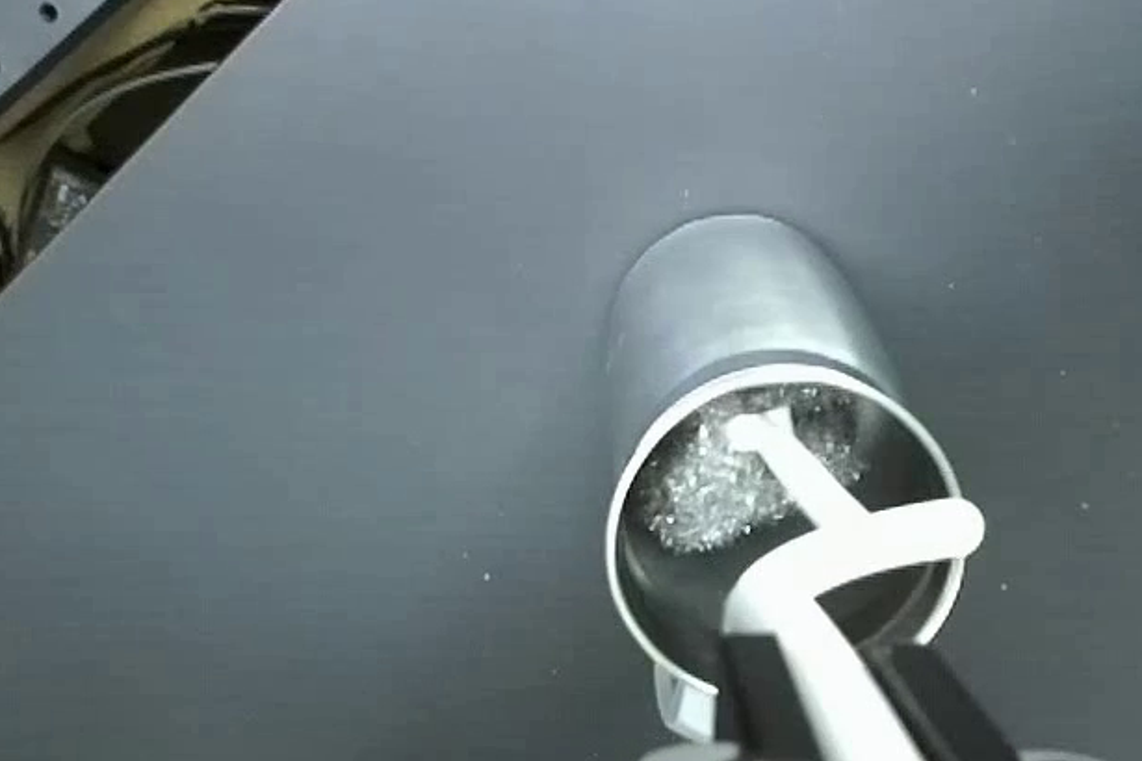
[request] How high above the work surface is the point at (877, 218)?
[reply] 0 mm
